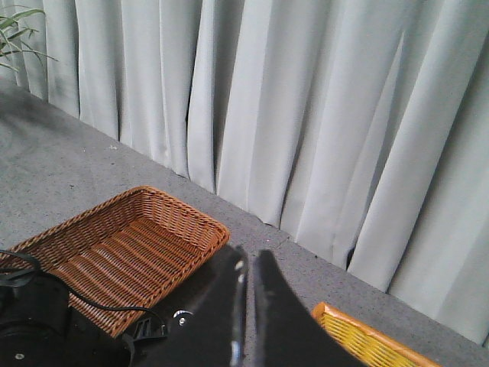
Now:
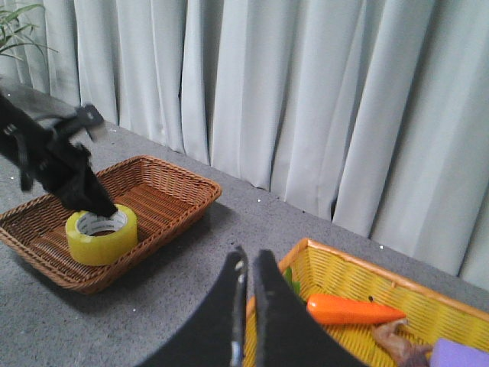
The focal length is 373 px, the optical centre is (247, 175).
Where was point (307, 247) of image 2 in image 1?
[324, 314]
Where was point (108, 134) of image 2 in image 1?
[107, 151]
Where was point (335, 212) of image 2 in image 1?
[351, 262]
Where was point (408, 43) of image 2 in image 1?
[450, 95]
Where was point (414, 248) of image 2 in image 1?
[437, 310]
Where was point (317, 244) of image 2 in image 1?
[335, 311]
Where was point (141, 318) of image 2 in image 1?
out of view
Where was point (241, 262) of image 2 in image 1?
on the gripper
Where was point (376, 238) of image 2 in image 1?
[394, 292]
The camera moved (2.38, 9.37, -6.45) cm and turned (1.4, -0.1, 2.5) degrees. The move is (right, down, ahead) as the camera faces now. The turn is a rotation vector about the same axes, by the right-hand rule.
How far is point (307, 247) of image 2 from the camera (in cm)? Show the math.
Match in image 1: (324, 314)
Lens distortion: small
Without the rotation = (324, 314) rotated by (-1.4, 0.1, -2.5) degrees = (332, 321)
Shift in y = 321 - 247 = 74 px
Pixels from centre = 321 - 175 = 146 px
Depth = (focal length * move down - pixels from centre * move ahead) / shift = (373 * 9.37 - 146 * (-6.45)) / 74 = (3495.01 - (-941.7)) / 74 = 4436.71 / 74 = 60.0 cm
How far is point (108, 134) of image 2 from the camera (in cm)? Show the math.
Match in image 1: (107, 151)
Lens distortion: small
Without the rotation = (107, 151) rotated by (-1.4, 0.1, -2.5) degrees = (107, 166)
Shift in y = 166 - 134 = 32 px
Pixels from centre = 166 - 175 = -9 px
Depth = (focal length * move down - pixels from centre * move ahead) / shift = (373 * 9.37 - (-9) * (-6.45)) / 32 = (3495.01 - 58.05) / 32 = 3436.96 / 32 = 107.4 cm
